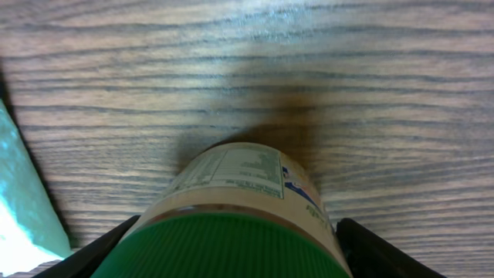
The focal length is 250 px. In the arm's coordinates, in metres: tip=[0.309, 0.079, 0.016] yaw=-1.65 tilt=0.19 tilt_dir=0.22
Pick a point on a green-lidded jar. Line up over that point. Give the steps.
Green-lidded jar: at (235, 223)
Going straight down, the gripper lands at: (247, 199)
Gap right in the picture ~ 0.000 m
Gap up in the picture ~ 0.023 m, after correcting for the viewing angle (in raw pixels, the point is below the landing spot)
Picture right, in the arm's axes = (cos(yaw), sin(yaw)) = (cos(-1.65), sin(-1.65)) = (-0.079, -0.997)
Picture up, in the arm's axes = (-sin(yaw), cos(yaw)) = (0.997, -0.079)
Move = gap right * picture right + gap up * picture up = 0.000 * (-0.079, -0.997) + 0.023 * (0.997, -0.079) = (0.023, -0.002) m
Target = tip + move = (0.309, 0.079) + (0.023, -0.002) = (0.332, 0.077) m
Distance to move = sqrt(0.023**2 + (-0.002)**2) = 0.023 m
Lined up before the move (within 0.02 m)? 0.023 >= 0.02, so no
